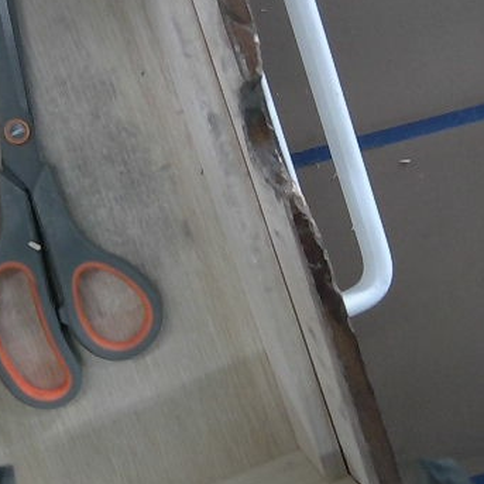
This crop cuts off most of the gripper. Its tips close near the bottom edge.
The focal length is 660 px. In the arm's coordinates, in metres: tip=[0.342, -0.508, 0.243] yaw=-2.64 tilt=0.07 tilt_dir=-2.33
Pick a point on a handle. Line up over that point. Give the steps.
Handle: pixel (33, 359)
Going straight down, the gripper lands at: (172, 346)
Offset right in the image ≈ -0.061 m
Offset up in the image ≈ -0.002 m
Image right, in the arm's axes = (cos(yaw), sin(yaw)) = (cos(-2.64), sin(-2.64)) = (-0.877, -0.481)
Image up, in the arm's axes = (-sin(yaw), cos(yaw)) = (0.481, -0.877)
Move = offset right × image right + offset up × image up = -0.061 × (-0.877, -0.481) + (-0.002) × (0.481, -0.877) = (0.053, 0.031) m
Goal = tip + move = (0.342, -0.508) + (0.053, 0.031) = (0.395, -0.477) m
Length of the move = √(0.053² + 0.031²) = 0.061 m
Already lined up (within 0.02 m)? 0.061 ≥ 0.02, so no
